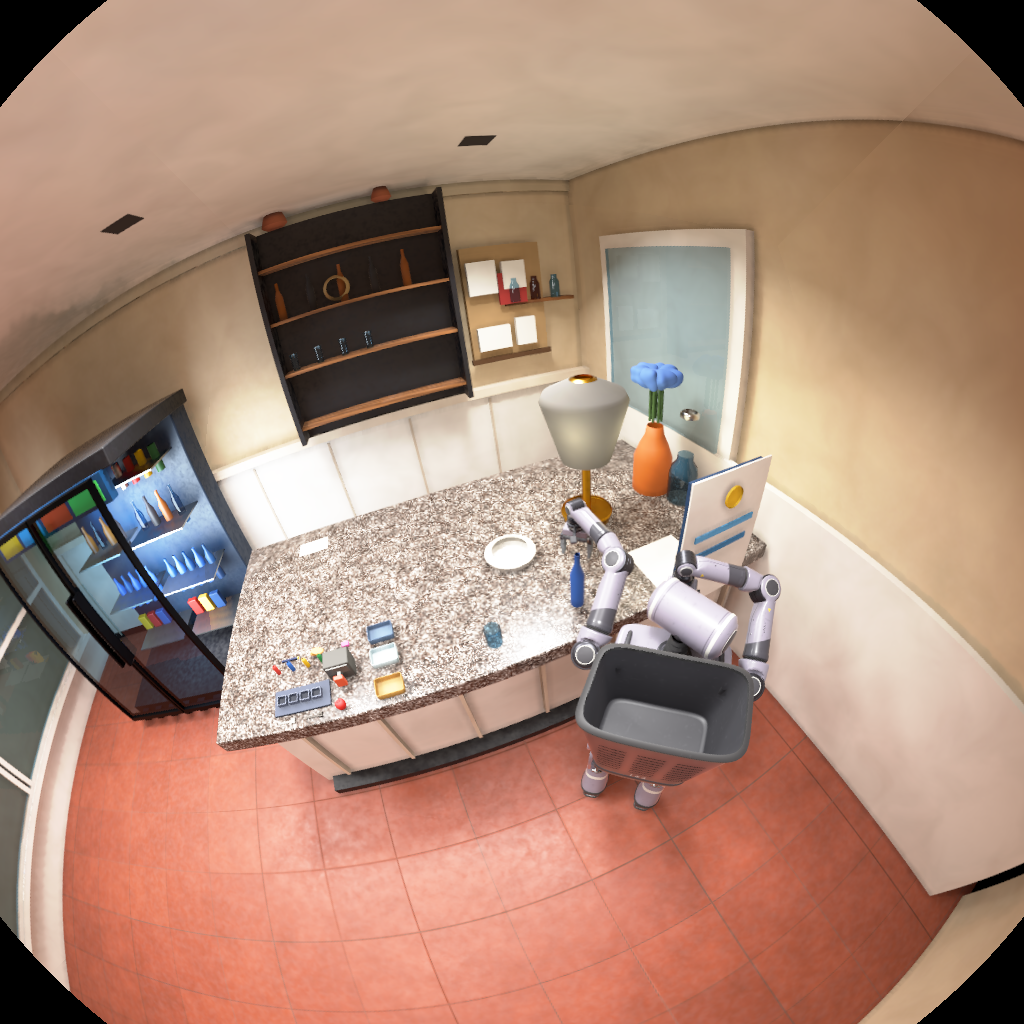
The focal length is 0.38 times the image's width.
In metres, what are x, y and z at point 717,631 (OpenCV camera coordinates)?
(0.488, 0.284, 0.818)

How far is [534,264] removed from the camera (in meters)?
2.639

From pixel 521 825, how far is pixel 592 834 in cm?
37.1

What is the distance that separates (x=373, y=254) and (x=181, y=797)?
404.5 cm

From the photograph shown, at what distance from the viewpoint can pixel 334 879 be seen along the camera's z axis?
1297 mm

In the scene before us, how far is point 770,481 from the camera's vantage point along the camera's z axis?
70.26 inches

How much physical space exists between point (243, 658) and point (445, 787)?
1286mm

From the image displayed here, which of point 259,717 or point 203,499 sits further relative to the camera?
point 203,499

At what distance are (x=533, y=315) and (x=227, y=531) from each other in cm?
296.7

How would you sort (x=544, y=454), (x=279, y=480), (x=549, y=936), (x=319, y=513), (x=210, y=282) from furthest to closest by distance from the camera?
(x=544, y=454)
(x=319, y=513)
(x=279, y=480)
(x=210, y=282)
(x=549, y=936)

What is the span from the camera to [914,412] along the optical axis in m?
0.895

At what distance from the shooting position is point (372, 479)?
10.248 ft

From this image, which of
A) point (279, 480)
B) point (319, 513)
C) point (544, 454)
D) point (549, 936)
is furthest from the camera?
point (544, 454)

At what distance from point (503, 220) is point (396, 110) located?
1.791 metres

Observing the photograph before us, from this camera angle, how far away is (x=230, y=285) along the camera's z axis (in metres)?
1.982

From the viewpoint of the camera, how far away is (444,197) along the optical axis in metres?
2.217

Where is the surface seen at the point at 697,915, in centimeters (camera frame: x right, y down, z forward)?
(88.4, 192.4, 100.2)

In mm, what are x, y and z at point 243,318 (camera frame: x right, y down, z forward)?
(-1952, -1407, 2152)

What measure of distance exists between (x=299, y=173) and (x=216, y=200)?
436 millimetres

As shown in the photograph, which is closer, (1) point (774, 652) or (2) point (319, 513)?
(1) point (774, 652)

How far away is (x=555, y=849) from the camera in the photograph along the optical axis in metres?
1.458

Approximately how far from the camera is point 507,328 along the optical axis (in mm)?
2791
